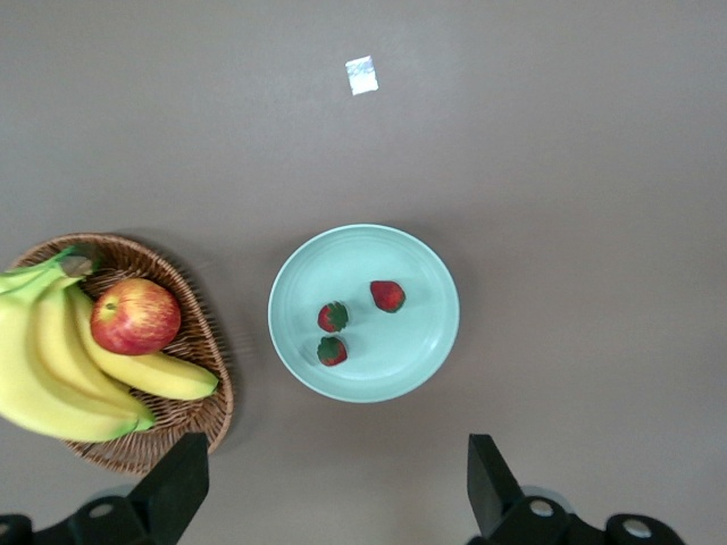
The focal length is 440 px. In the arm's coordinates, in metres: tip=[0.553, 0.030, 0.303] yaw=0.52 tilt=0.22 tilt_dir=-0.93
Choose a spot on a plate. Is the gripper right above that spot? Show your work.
Plate: pixel (341, 265)
Where the gripper would land: (348, 249)
Error right in the image ≈ -0.008 m
Error up in the image ≈ -0.016 m
Image right, in the arm's axes = (cos(yaw), sin(yaw)) = (cos(0.52), sin(0.52)) = (0.868, 0.497)
Image up, in the arm's axes = (-sin(yaw), cos(yaw)) = (-0.497, 0.868)
Move = error right × image right + error up × image up = -0.008 × (0.868, 0.497) + (-0.016) × (-0.497, 0.868) = (0.001, -0.018) m
Goal = tip + move = (0.553, 0.030) + (0.001, -0.018) = (0.554, 0.012) m
Distance to move = √(0.001² + (-0.018)²) = 0.018 m
Lined up (within 0.02 m)? 0.018 < 0.02, so yes
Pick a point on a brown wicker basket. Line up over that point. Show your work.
Brown wicker basket: pixel (172, 273)
Where the gripper would land: (348, 249)
Error right in the image ≈ -0.170 m
Error up in the image ≈ -0.010 m
Image right, in the arm's axes = (cos(yaw), sin(yaw)) = (cos(0.52), sin(0.52)) = (0.868, 0.497)
Image up, in the arm's axes = (-sin(yaw), cos(yaw)) = (-0.497, 0.868)
Move = error right × image right + error up × image up = -0.170 × (0.868, 0.497) + (-0.010) × (-0.497, 0.868) = (-0.143, -0.093) m
Goal = tip + move = (0.553, 0.030) + (-0.143, -0.093) = (0.410, -0.063) m
Distance to move = √((-0.143)² + (-0.093)²) = 0.171 m
Lined up before the move (within 0.02 m)? 0.171 ≥ 0.02, so no
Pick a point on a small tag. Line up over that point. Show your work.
Small tag: pixel (362, 76)
Where the gripper would land: (348, 249)
Error right in the image ≈ 0.020 m
Error up in the image ≈ 0.166 m
Image right, in the arm's axes = (cos(yaw), sin(yaw)) = (cos(0.52), sin(0.52)) = (0.868, 0.497)
Image up, in the arm's axes = (-sin(yaw), cos(yaw)) = (-0.497, 0.868)
Move = error right × image right + error up × image up = 0.020 × (0.868, 0.497) + 0.166 × (-0.497, 0.868) = (-0.065, 0.154) m
Goal = tip + move = (0.553, 0.030) + (-0.065, 0.154) = (0.488, 0.184) m
Distance to move = √((-0.065)² + 0.154²) = 0.167 m
Lined up before the move (within 0.02 m)? 0.167 ≥ 0.02, so no
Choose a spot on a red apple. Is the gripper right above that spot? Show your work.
Red apple: pixel (135, 316)
Where the gripper would land: (348, 249)
Error right in the image ≈ -0.194 m
Error up in the image ≈ -0.040 m
Image right, in the arm's axes = (cos(yaw), sin(yaw)) = (cos(0.52), sin(0.52)) = (0.868, 0.497)
Image up, in the arm's axes = (-sin(yaw), cos(yaw)) = (-0.497, 0.868)
Move = error right × image right + error up × image up = -0.194 × (0.868, 0.497) + (-0.040) × (-0.497, 0.868) = (-0.149, -0.131) m
Goal = tip + move = (0.553, 0.030) + (-0.149, -0.131) = (0.404, -0.101) m
Distance to move = √((-0.149)² + (-0.131)²) = 0.198 m
Lined up (within 0.02 m)? 0.198 ≥ 0.02, so no
